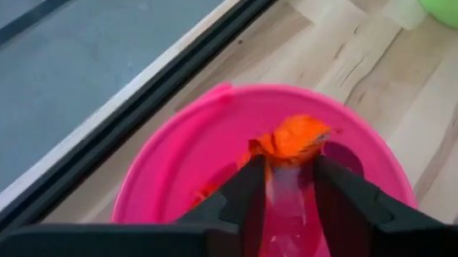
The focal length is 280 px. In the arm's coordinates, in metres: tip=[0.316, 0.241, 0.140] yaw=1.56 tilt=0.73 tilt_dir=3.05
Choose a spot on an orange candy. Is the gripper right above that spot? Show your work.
Orange candy: at (290, 140)
Where the gripper would land: (290, 166)
Gap right in the image ~ -0.001 m
Gap up in the image ~ 0.009 m
Image right, in the arm's axes = (cos(yaw), sin(yaw)) = (cos(1.56), sin(1.56)) = (0.011, 1.000)
Image up, in the arm's axes = (-sin(yaw), cos(yaw)) = (-1.000, 0.011)
Move = gap right * image right + gap up * image up = -0.001 * (0.011, 1.000) + 0.009 * (-1.000, 0.011) = (-0.009, -0.001) m
New position = tip + move = (0.316, 0.241) + (-0.009, -0.001) = (0.307, 0.240) m
Length of the move = sqrt((-0.009)**2 + (-0.001)**2) = 0.009 m
Lined up (within 0.02 m)? 0.009 < 0.02, so yes
